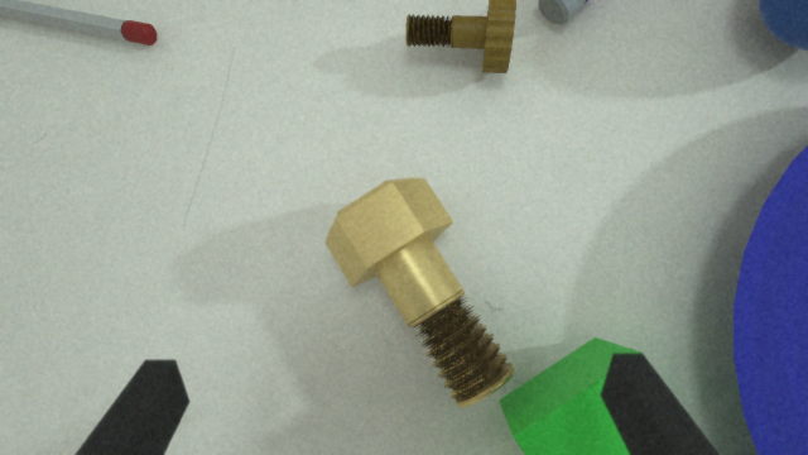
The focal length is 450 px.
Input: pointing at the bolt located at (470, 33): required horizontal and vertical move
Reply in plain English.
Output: The alignment correction needed for the bolt located at (470, 33) in the end effector's frame is 0.024 m to the right and 0.049 m up.
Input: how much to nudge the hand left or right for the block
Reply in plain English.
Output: The horizontal offset in the image from the tool tip to the block is 0.039 m to the right.
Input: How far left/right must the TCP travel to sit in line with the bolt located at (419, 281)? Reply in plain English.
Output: The left/right gap between the gripper fingers and the bolt located at (419, 281) measures 0.006 m to the right.
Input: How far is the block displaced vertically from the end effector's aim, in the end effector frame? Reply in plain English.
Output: In the tool frame, the up-or-down offset from the tool line to the block is 0.022 m down.
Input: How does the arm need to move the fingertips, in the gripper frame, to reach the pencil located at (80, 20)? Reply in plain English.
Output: The hand-frame displacement from the fingertips to the pencil located at (80, 20) is 0.117 m to the left, 0.050 m up and 0.128 m forward.
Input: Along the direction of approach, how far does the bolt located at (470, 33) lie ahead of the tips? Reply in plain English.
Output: The along-axis distance from the fingertips to the bolt located at (470, 33) works out to 0.093 m.
